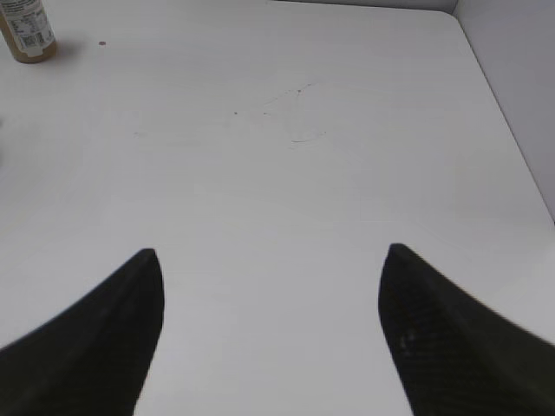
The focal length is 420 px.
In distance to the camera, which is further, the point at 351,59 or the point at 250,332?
the point at 351,59

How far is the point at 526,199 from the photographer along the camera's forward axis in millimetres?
418

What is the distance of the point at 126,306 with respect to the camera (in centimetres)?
9.2

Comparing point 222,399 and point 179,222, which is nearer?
point 222,399

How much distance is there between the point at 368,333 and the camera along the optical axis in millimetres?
326

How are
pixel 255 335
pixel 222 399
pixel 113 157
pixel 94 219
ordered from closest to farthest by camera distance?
pixel 222 399, pixel 255 335, pixel 94 219, pixel 113 157

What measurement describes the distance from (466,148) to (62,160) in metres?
0.414

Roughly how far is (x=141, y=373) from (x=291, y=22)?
0.570 metres

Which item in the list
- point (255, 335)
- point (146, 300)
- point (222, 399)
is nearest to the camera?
point (146, 300)

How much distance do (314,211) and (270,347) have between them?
131 mm

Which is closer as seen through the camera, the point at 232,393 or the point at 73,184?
the point at 232,393

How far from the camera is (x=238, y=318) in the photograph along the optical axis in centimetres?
32.7

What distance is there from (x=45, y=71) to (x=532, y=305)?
1.813 ft

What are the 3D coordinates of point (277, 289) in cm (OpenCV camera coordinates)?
(-0.2, 7.9, 34.3)

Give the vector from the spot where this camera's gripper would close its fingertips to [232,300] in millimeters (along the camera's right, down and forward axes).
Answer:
(-36, 60, 215)

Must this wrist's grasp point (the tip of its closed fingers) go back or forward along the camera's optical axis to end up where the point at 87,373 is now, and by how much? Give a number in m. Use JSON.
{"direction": "back", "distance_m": 0.048}

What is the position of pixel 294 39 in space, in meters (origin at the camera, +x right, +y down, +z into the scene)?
(0.020, -0.205, 0.572)

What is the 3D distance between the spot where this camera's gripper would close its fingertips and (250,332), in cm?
21.7

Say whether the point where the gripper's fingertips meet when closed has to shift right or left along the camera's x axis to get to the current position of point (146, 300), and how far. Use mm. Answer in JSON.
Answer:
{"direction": "left", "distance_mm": 31}

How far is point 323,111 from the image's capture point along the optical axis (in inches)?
19.03

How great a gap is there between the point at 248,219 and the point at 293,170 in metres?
0.075

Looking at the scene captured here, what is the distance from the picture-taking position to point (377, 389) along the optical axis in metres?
0.302

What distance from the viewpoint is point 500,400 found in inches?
2.55

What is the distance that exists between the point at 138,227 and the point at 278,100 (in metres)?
0.218

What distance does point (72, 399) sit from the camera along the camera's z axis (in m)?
0.068

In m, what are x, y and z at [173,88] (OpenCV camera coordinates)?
(-0.122, -0.119, 0.493)

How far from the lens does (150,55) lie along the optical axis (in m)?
0.530
